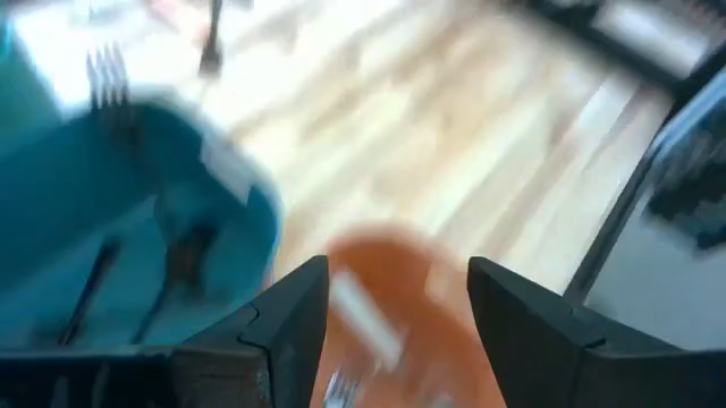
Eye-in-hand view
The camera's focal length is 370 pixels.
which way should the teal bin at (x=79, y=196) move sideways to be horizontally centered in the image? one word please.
Right
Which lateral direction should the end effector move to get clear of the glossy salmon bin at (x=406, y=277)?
Left
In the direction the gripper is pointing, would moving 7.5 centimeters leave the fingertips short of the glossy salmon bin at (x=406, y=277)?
Yes
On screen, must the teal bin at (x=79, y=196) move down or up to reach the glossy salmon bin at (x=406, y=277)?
Down
